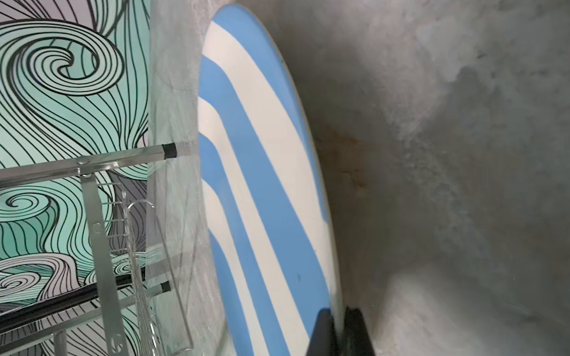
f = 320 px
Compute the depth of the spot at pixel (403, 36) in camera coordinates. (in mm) 84 mm
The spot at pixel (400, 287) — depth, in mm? 106 mm
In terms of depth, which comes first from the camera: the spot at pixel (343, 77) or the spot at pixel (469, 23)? the spot at pixel (469, 23)
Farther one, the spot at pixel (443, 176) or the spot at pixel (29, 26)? the spot at pixel (29, 26)
